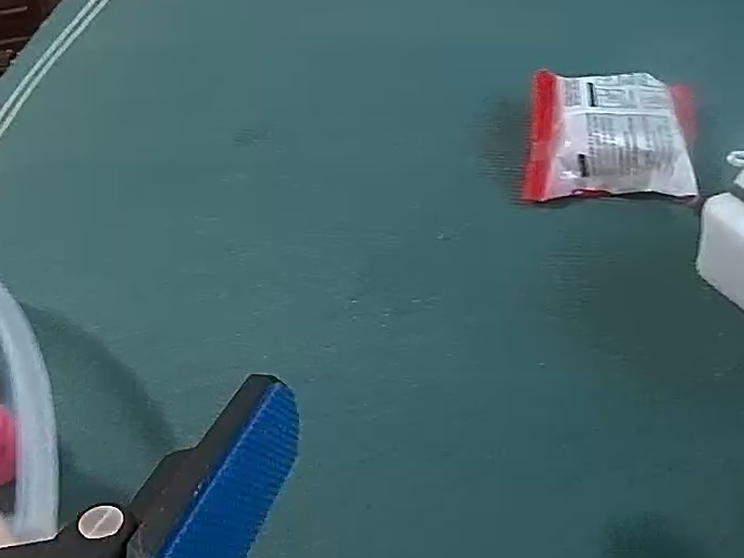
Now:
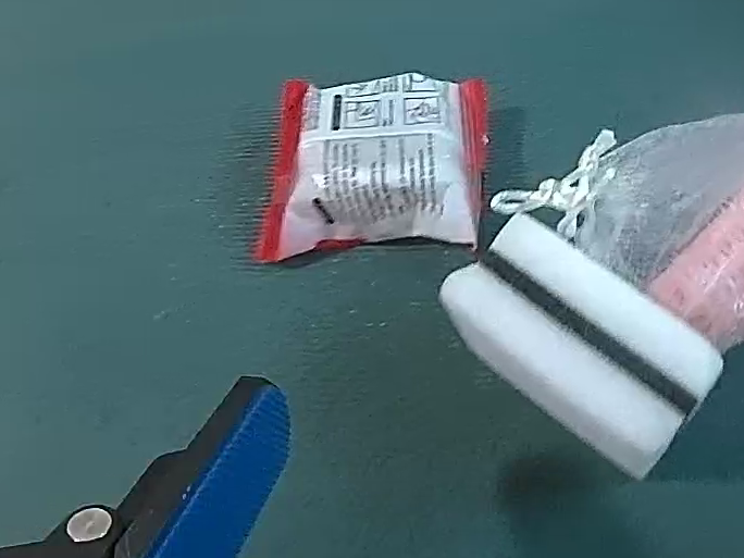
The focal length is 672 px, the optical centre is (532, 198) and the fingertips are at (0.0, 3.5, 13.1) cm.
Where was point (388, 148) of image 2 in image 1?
[635, 122]
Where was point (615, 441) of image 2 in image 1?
out of view
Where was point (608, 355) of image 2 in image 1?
out of view
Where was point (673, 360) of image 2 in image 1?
out of view
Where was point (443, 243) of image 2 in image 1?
[670, 196]
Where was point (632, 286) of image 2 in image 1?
out of view
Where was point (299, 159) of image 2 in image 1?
[561, 127]
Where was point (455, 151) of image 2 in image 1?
[679, 130]
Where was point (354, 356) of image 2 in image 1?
[608, 270]
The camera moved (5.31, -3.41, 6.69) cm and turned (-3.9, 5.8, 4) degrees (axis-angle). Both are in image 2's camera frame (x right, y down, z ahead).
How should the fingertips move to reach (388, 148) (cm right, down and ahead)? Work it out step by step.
Same point in image 1: (635, 122)
Lens distortion: small
With the camera's turn undone = (635, 122) rotated by (3.9, -5.8, -4) degrees = (560, 72)
Shift in x = 560 − 388 = 172 px
Pixels from centre = 560 − 532 = 28 px
Depth = (focal length × move right − pixels from centre × move ahead) ÷ shift = (672 × 5.31 − 28 × 6.69) ÷ 172 = (3568.32 − 187.32) ÷ 172 = 3381 ÷ 172 = 19.7 cm
Right of the camera = (x − centre x) × depth ÷ focal length = (388 − 532) × 19.7 ÷ 672 = -4.2 cm
Down from the camera = (y − centre y) × depth ÷ focal length = (148 − 198) × 19.7 ÷ 672 = -1.5 cm
From the fingertips = (right, down, depth) − fingertips = (-4.2, -1.5, 19.7) − (0.0, 3.5, 13.1) = (-4.2, -5.0, 6.6) cm
If I closed now, would that point be between the fingertips? no
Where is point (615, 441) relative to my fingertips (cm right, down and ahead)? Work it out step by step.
Same point in image 1: out of view, so can't triangulate
Depth by eye ≈ 12.8 cm
Right of the camera ≈ 1.7 cm
Down from the camera ≈ 4.9 cm
From the fingertips = (right, down, depth) − fingertips = (1.7, 4.9, 12.8) − (0.0, 3.5, 13.1) = (1.7, 1.4, -0.3) cm
If I closed now, would that point be between the fingertips? maybe
